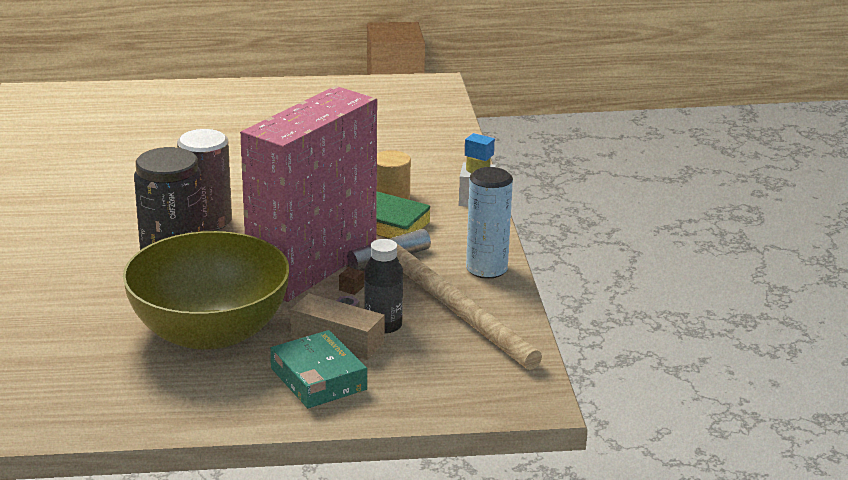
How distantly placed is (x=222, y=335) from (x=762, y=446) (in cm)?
180.0

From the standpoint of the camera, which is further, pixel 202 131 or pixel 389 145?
pixel 389 145

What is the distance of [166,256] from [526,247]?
7.212 ft

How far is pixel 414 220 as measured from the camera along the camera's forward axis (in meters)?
1.901

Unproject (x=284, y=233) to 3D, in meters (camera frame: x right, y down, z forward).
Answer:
(-0.165, -0.008, 1.716)

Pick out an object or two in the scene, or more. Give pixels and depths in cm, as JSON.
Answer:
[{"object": "hammer", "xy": [451, 296], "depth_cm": 173.7}, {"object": "jar", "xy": [167, 194], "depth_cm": 177.1}]

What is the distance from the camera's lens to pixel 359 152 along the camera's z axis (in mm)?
1791

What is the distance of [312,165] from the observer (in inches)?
67.62

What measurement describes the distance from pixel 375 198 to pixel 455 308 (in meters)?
0.208

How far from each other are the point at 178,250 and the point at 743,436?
1755 millimetres

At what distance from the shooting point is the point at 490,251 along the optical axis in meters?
1.798

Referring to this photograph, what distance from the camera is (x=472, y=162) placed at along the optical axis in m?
1.972

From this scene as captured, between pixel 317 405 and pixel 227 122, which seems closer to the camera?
pixel 317 405

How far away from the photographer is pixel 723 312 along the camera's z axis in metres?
3.584

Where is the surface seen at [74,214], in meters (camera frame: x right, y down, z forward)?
(-0.469, -0.034, 1.948)

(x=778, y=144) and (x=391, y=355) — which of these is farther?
(x=778, y=144)

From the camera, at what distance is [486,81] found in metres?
4.535

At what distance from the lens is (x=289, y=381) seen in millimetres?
1593
